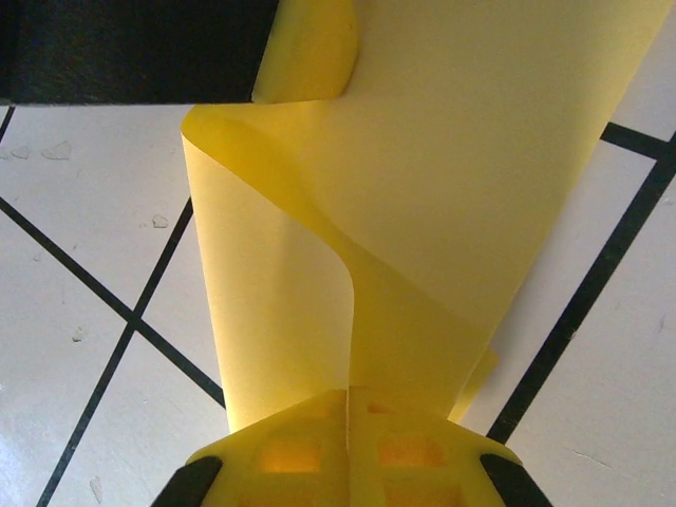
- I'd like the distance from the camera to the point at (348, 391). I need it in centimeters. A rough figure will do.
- Approx. 9 cm.
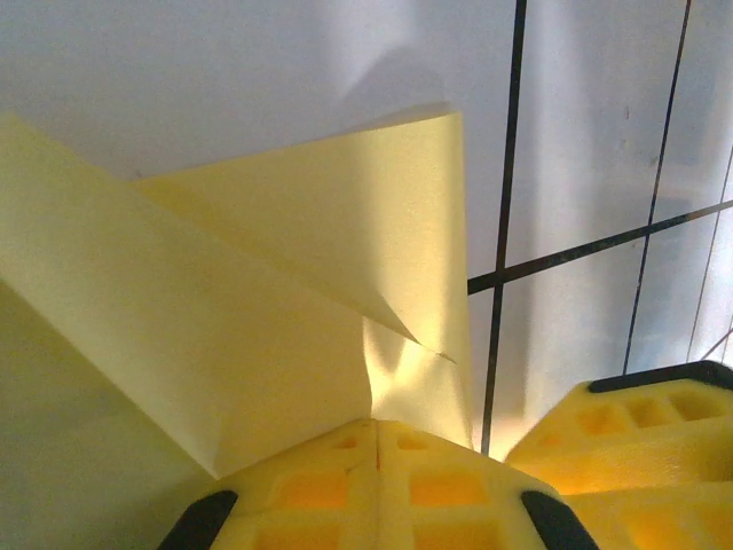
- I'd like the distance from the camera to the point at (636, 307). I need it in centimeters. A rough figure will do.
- Approx. 18 cm.
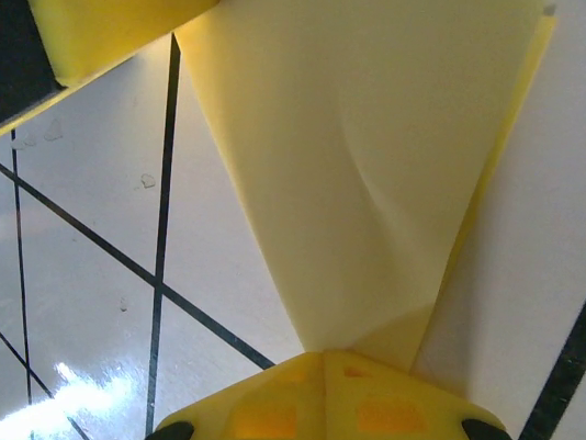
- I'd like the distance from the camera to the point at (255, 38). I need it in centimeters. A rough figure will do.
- Approx. 9 cm.
